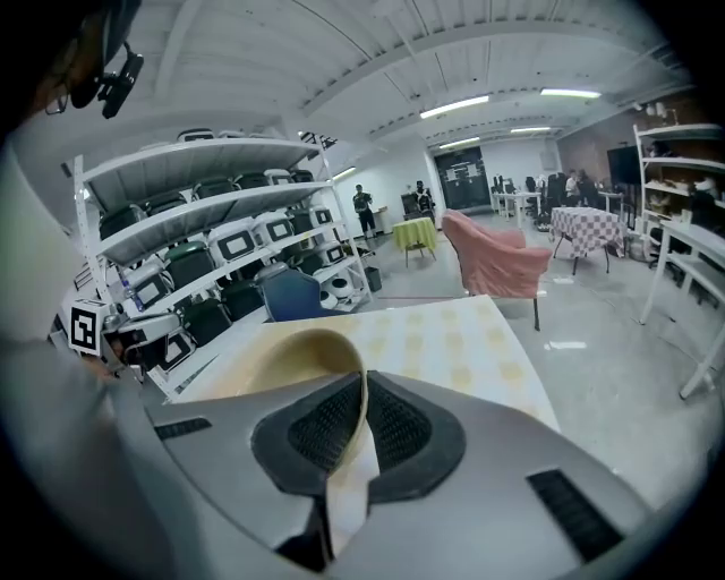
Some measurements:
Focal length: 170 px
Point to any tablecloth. (453, 339)
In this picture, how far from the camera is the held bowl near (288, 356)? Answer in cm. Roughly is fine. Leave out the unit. 14
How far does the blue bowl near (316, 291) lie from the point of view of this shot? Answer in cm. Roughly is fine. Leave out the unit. No blue bowl visible
